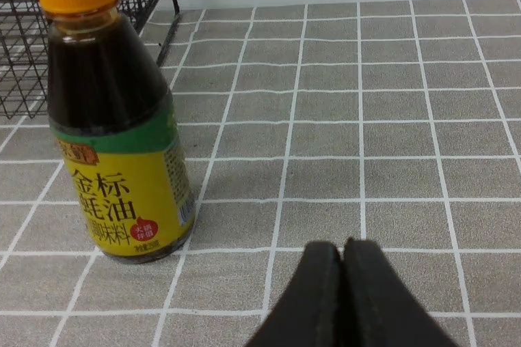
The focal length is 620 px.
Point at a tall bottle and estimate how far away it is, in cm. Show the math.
Position in the image: (109, 93)
Edge pixels: (48, 91), (151, 57)
Span in the image = √((151 - 48)² + (91 - 57)²) = 108 px
Real span ≈ 4.7 cm
Depth = focal length × real span / span in the image = 620 × 4.7 / 108 = 27.0 cm
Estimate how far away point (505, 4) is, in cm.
56.8
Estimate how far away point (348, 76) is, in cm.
47.9
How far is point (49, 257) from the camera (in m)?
0.339
